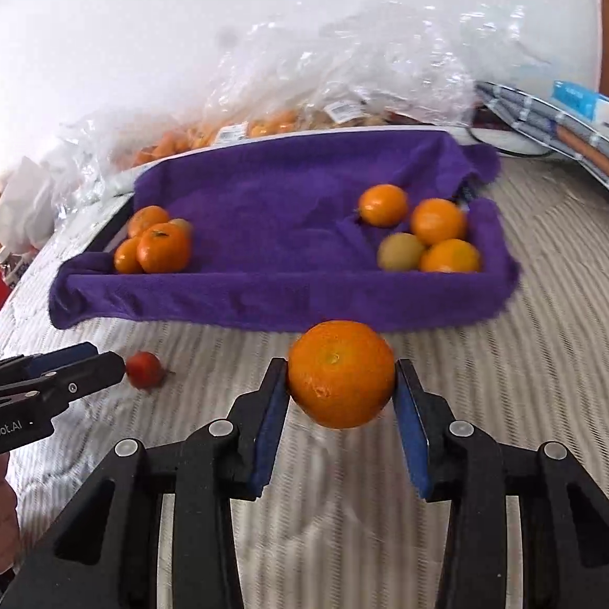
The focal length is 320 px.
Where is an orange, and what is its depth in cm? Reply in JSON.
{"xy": [341, 367], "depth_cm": 10.3}
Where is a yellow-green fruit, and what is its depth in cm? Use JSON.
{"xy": [400, 252], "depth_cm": 18.1}
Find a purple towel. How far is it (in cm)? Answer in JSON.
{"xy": [283, 254], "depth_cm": 22.3}
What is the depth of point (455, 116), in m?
0.288
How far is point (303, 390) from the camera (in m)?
0.104
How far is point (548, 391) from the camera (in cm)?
13.4
